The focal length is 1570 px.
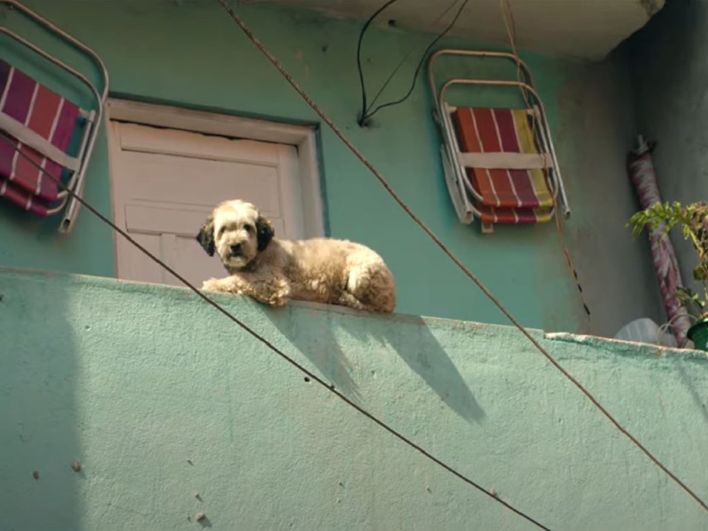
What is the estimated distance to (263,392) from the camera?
7.04 metres

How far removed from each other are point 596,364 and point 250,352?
1.98m

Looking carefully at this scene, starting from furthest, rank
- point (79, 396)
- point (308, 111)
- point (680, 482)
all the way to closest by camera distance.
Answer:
point (308, 111) > point (680, 482) > point (79, 396)

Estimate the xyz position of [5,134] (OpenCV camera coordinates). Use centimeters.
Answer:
(-186, -70, 832)

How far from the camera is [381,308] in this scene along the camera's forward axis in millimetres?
7663

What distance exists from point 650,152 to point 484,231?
1.47 metres

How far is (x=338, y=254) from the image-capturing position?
25.6 ft

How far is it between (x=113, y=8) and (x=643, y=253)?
3.77m

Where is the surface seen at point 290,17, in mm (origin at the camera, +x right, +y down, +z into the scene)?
(-394, -1538, 9706)

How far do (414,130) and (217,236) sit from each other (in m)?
2.66

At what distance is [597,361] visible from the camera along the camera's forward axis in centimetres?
811

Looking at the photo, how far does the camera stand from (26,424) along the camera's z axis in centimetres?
638

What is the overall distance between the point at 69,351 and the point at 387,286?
5.68 ft

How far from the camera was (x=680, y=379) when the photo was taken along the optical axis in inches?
326

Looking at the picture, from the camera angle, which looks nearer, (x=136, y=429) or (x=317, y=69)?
(x=136, y=429)

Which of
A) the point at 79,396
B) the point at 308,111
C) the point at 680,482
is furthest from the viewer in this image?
the point at 308,111

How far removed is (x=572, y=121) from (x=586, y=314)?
4.64 feet

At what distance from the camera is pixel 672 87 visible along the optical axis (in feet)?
34.0

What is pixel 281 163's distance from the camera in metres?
9.55

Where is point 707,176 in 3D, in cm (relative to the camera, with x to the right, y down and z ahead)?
(223, -56, 992)

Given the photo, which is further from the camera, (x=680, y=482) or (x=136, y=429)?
(x=680, y=482)

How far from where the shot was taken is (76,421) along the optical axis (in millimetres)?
6503
